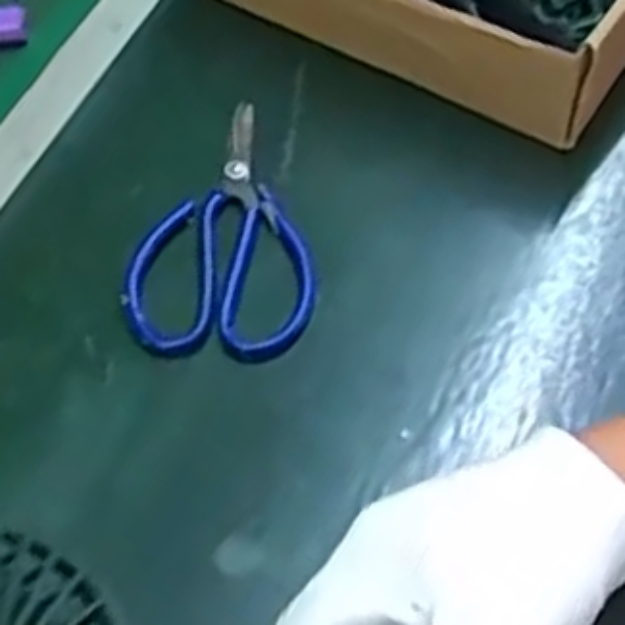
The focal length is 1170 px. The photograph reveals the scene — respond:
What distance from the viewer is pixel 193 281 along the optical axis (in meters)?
0.51

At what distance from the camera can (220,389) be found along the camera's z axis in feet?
1.59

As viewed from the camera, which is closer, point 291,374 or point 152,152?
point 291,374

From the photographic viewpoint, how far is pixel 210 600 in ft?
1.46

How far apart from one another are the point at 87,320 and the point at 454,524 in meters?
0.20

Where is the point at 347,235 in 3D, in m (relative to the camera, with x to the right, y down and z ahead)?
(0.015, -0.034, 0.520)

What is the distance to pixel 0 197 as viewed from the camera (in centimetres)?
54.9

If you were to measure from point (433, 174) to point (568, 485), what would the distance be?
223mm

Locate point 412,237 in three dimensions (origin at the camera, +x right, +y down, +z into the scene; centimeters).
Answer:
(4.4, -3.4, 52.7)

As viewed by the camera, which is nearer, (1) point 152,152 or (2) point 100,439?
(2) point 100,439

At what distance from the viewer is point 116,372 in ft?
1.61

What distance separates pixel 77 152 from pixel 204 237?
9.0 cm

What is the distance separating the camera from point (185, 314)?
0.50 metres

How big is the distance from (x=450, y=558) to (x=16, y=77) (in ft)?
1.20

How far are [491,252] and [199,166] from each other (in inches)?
5.37

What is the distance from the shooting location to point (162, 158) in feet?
1.79

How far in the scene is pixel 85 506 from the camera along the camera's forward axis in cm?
46.1

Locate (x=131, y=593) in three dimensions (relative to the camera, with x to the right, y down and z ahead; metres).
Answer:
(-0.067, 0.104, 0.443)

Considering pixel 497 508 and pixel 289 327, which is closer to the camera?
pixel 497 508

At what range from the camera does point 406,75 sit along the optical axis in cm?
54.4

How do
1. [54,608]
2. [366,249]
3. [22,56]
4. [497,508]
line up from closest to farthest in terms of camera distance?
[54,608]
[497,508]
[366,249]
[22,56]

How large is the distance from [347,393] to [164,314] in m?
0.09

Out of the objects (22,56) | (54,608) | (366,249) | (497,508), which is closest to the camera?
(54,608)
